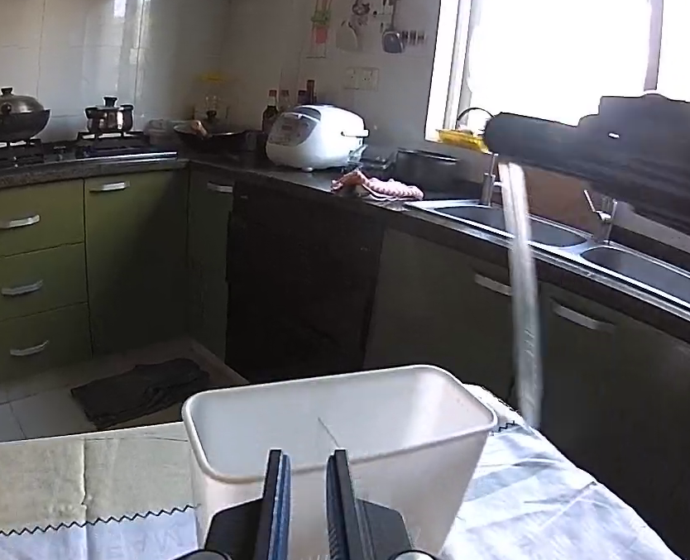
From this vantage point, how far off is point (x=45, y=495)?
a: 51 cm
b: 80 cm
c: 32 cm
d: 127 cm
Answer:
c
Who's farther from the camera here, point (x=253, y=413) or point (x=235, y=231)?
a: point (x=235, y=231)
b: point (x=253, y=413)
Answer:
a
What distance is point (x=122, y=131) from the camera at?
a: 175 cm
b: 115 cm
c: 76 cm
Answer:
a
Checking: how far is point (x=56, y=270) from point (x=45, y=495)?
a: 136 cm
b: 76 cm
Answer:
a
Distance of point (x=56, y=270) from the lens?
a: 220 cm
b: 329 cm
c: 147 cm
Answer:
c
